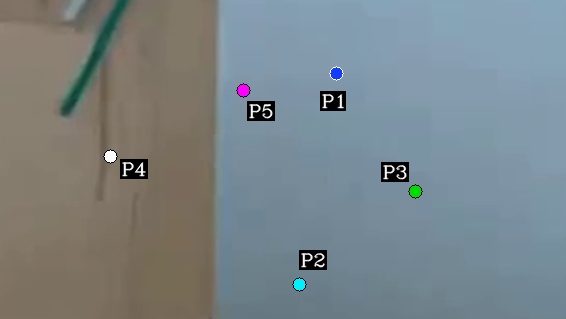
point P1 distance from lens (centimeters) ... 8
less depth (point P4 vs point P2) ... point P2
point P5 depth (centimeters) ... 8
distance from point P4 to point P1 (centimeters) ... 8
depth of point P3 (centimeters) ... 8
